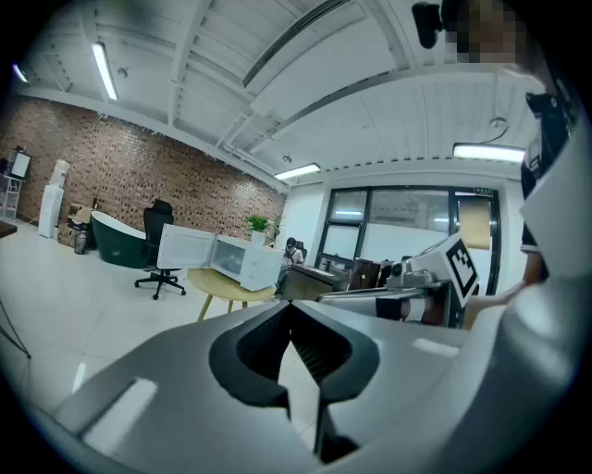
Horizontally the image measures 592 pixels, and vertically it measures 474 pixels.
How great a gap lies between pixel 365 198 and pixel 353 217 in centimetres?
48.7

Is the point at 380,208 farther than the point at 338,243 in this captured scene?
No

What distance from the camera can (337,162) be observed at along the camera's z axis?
8.779 ft

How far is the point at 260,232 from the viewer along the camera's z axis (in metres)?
0.852

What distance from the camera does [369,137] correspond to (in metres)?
1.773

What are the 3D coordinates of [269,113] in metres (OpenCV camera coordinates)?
(-0.366, -1.929, 1.789)

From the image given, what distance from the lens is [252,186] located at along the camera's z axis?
3373 mm

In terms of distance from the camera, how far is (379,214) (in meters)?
2.549

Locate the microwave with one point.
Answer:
(242,262)

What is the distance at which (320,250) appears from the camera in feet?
10.739

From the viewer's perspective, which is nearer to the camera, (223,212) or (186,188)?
(186,188)

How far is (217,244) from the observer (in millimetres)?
911

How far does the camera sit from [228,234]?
3.121 m

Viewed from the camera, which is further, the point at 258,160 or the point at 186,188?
the point at 258,160

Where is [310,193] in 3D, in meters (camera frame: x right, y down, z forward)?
(0.458, -1.071, 3.545)

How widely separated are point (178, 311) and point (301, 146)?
3222mm

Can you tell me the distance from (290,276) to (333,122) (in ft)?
8.018

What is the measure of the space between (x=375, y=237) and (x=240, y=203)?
309.2 centimetres
